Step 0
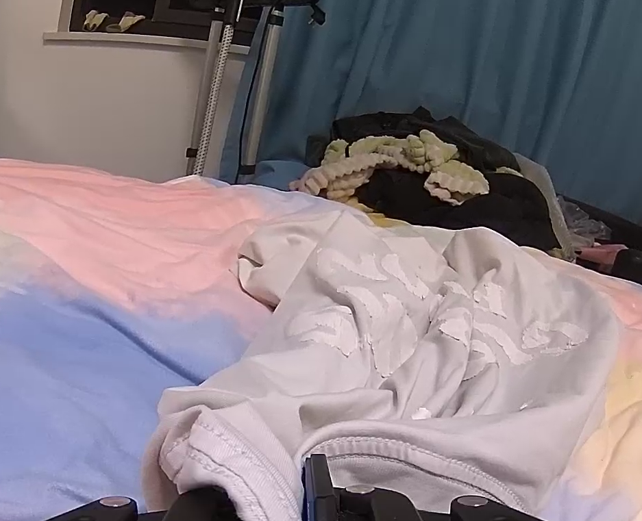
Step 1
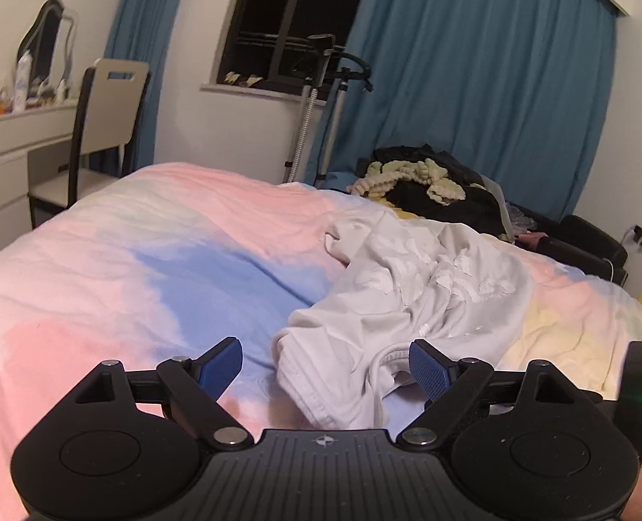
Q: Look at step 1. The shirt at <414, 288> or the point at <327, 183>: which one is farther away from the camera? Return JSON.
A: {"value": "point at <327, 183>"}
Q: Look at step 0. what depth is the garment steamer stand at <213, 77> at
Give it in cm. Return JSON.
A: {"value_cm": 127}
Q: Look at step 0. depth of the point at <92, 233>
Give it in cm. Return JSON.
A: {"value_cm": 43}
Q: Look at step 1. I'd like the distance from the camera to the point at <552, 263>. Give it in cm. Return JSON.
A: {"value_cm": 72}
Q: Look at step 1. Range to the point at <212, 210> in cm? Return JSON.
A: {"value_cm": 48}
